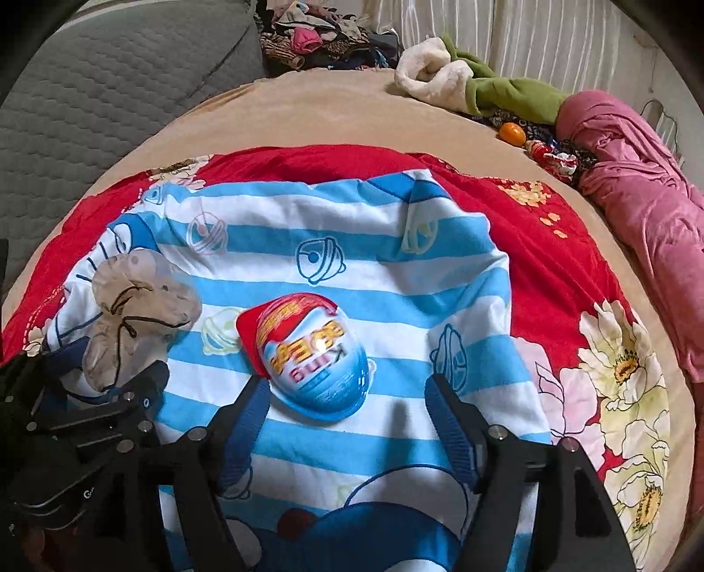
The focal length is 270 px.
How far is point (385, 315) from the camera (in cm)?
17.0
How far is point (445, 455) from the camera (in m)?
0.125
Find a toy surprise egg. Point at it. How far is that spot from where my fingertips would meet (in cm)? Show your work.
Where the fingertips would meet: pixel (352, 382), depth: about 12.9 cm
Toy surprise egg: pixel (315, 352), depth: about 11.2 cm
Ahead = object depth - fingertip depth = 11.2 - 12.9 = -1.7 cm
Right of the fingertips: about -1.6 cm
Down from the fingertips: about -1.8 cm
Total distance = sqrt(ahead^2 + right^2 + down^2) = sqrt((-1.7)^2 + (-1.6)^2 + (-1.8)^2) = 2.9 cm
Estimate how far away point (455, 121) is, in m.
0.474
